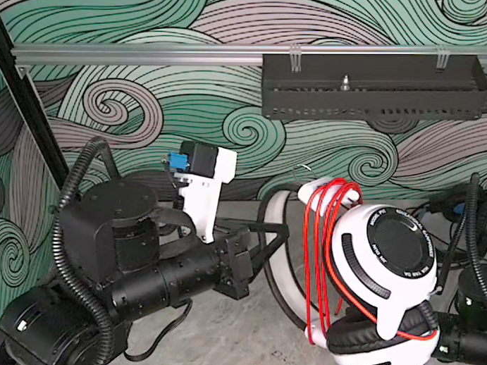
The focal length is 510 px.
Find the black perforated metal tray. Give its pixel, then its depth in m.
(402, 87), 0.989 m
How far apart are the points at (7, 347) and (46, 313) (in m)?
0.037
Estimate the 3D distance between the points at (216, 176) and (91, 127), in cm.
77.8
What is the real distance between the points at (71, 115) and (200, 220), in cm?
77.9
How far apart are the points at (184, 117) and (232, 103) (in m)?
0.112
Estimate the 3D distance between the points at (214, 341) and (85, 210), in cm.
65.7
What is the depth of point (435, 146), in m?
1.183
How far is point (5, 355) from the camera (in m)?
0.385
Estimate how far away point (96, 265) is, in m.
0.383
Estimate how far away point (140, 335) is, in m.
1.021
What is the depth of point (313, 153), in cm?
118.9
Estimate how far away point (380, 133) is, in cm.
116.6
